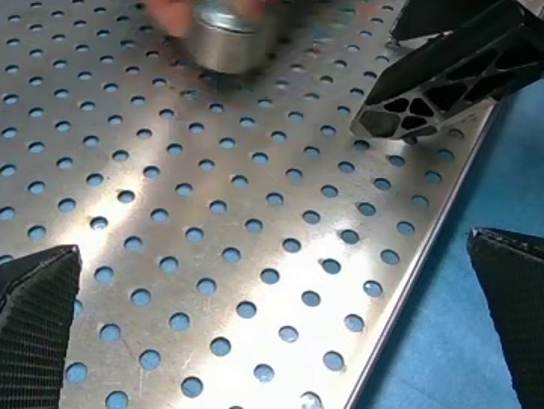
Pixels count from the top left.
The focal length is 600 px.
Query: Camera-to-point (24, 239) range?
Result: The distance between the camera and point (24, 239) comes out to 8.3 inches.
Query: Camera-to-point (475, 53) range?
Result: The distance between the camera and point (475, 53) comes out to 7.3 inches.
Query: Camera-to-point (514, 261) range?
Result: The distance between the camera and point (514, 261) comes out to 3.7 inches.
Query: Camera-to-point (412, 301) range?
Result: The distance between the camera and point (412, 301) comes out to 8.3 inches.
Query: Camera-to-point (326, 62) range?
Result: The distance between the camera and point (326, 62) comes out to 11.2 inches.
